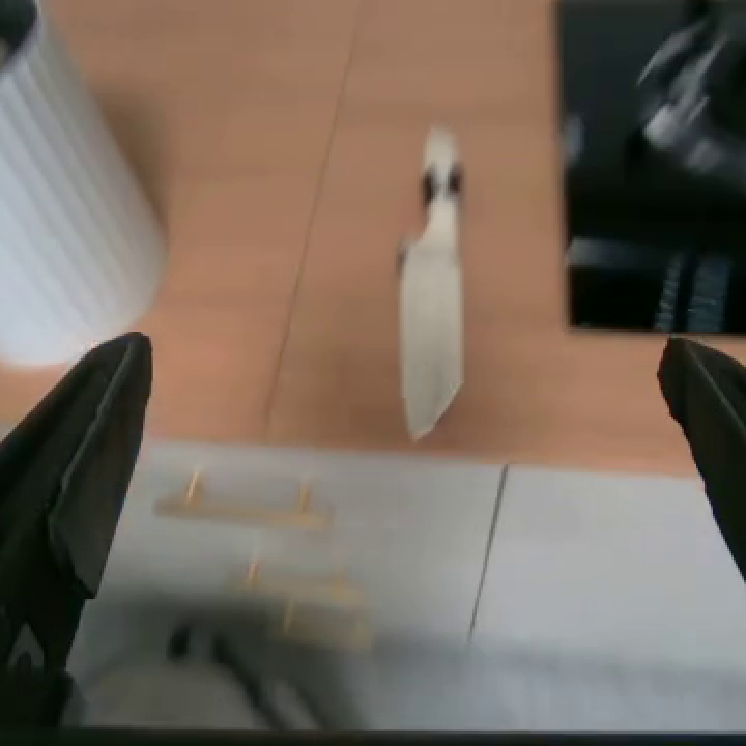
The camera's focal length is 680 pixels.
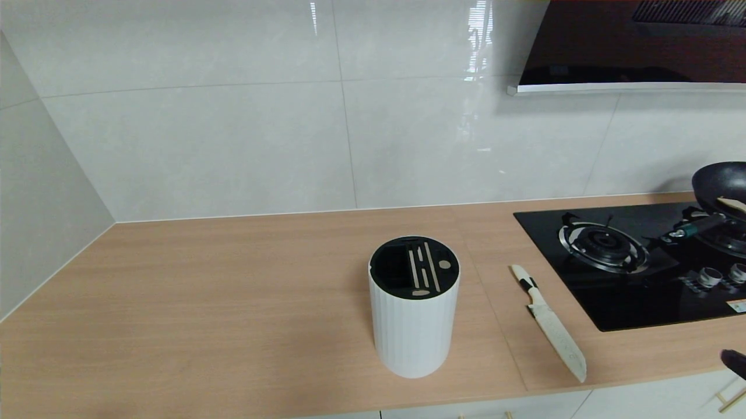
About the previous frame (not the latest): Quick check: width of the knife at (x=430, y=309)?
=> 44 mm.
